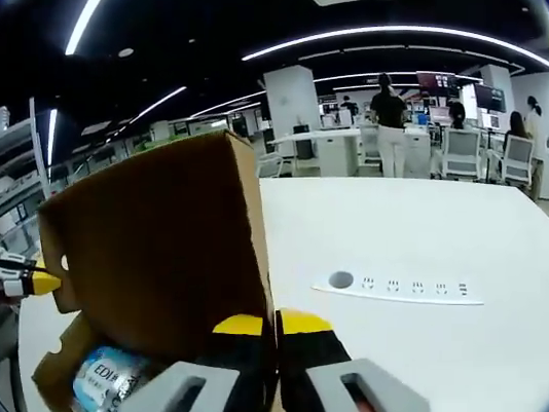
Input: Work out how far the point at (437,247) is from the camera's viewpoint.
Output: 332 mm.
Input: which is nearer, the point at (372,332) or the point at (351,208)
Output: Pretty sure it's the point at (372,332).
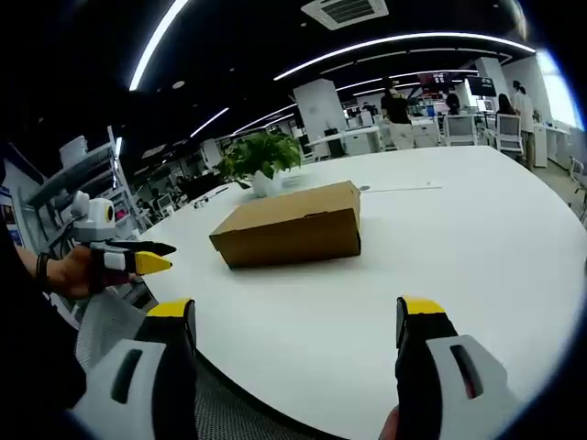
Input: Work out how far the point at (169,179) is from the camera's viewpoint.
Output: 4986 mm.
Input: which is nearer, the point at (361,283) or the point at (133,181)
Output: Pretty sure it's the point at (361,283).
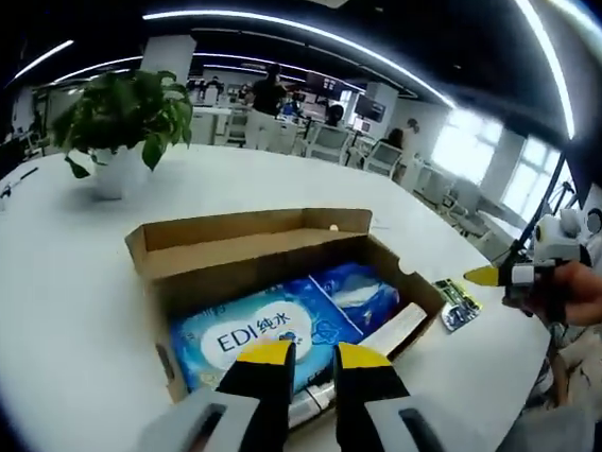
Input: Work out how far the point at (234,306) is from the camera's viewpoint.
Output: 212 mm.
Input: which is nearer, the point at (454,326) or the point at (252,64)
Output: Pretty sure it's the point at (454,326).
